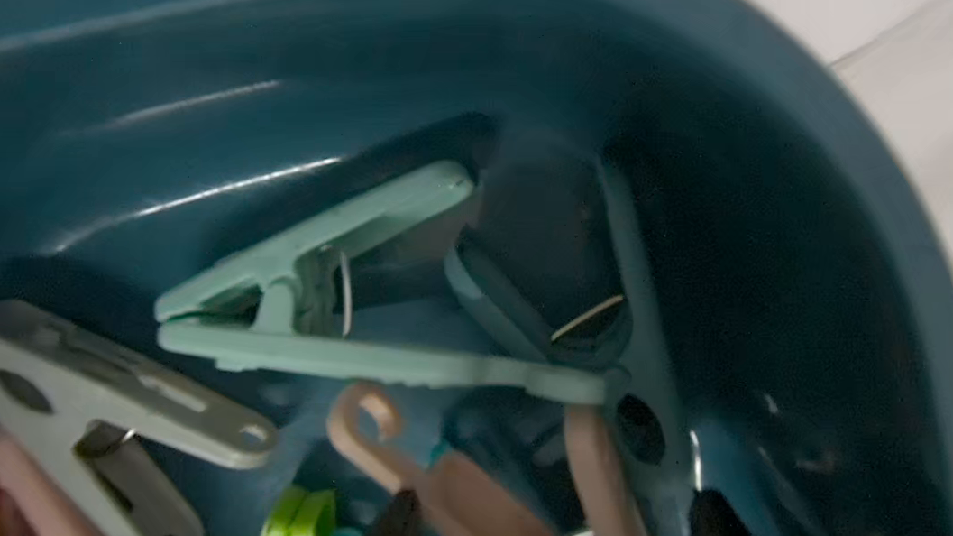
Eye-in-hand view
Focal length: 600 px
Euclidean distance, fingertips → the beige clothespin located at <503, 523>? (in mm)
My estimate: 12mm.
